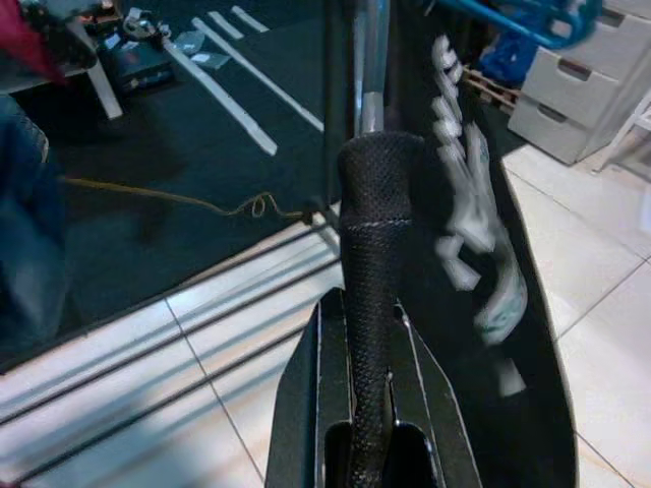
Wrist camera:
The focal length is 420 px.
The spot at pixel (391, 216) — depth?
=> about 7.5cm
Work out how far the spot at pixel (395, 257) is from the camera's viewpoint.
=> about 7.4cm
how far away is the spot at pixel (123, 316) from the camera in this shot
=> about 101.0cm
Checking: how far is the spot at pixel (267, 246) from my camera right now?
=> about 112.2cm
Give an estimate of the distance between the spot at pixel (288, 416) and the spot at pixel (391, 216).
=> about 3.9cm
Measure the spot at pixel (267, 246) to the spot at pixel (275, 330), straight line.
=> about 25.0cm
